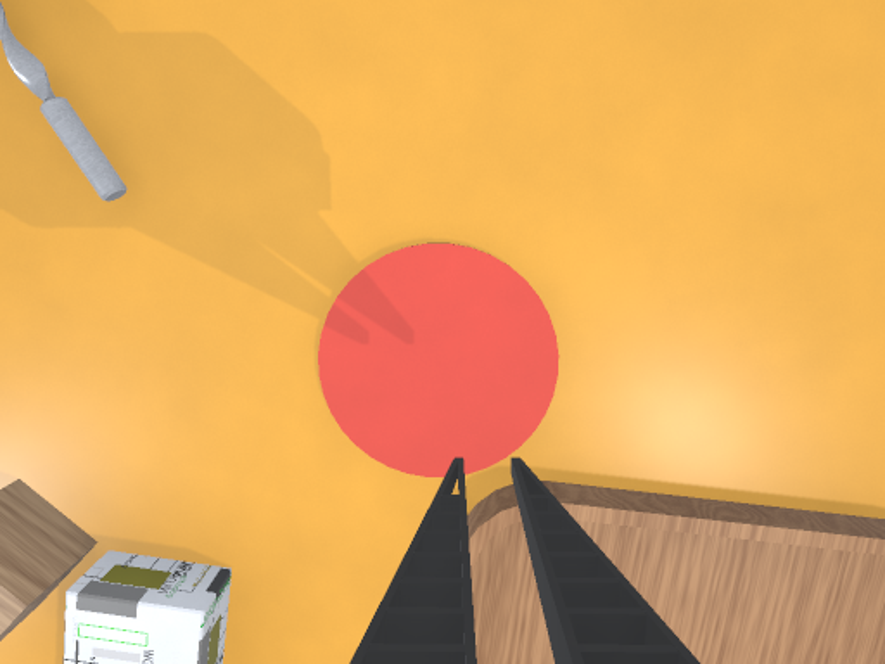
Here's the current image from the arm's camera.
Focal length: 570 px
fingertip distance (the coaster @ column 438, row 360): 6 centimetres
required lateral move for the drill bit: left
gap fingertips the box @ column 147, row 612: 14 centimetres
